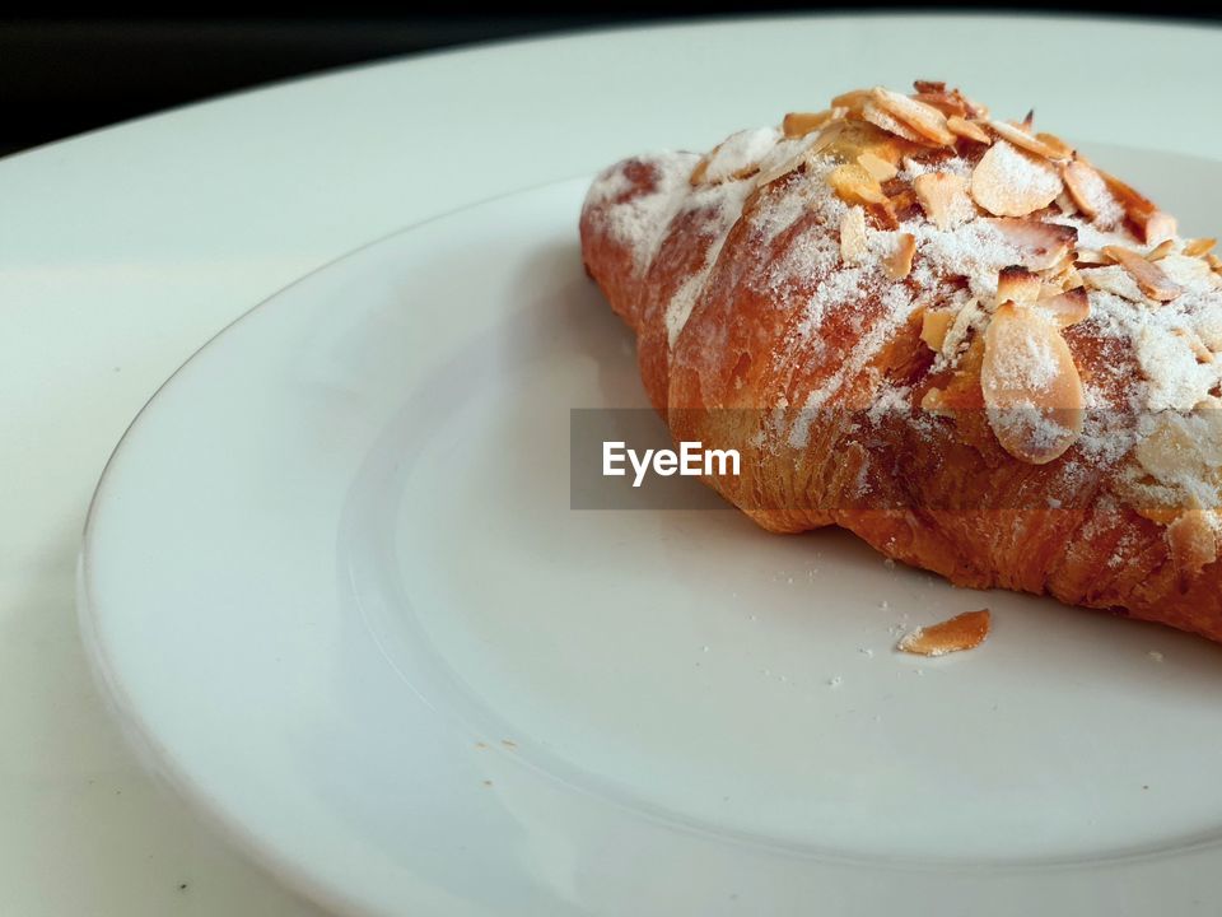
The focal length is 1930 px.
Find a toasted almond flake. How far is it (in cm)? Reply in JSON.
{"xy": [1030, 385], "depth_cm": 27.6}
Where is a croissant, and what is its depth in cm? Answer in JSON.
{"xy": [1049, 389], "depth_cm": 27.6}
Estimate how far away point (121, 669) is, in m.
0.246
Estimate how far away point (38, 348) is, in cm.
34.6
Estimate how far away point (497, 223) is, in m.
0.365
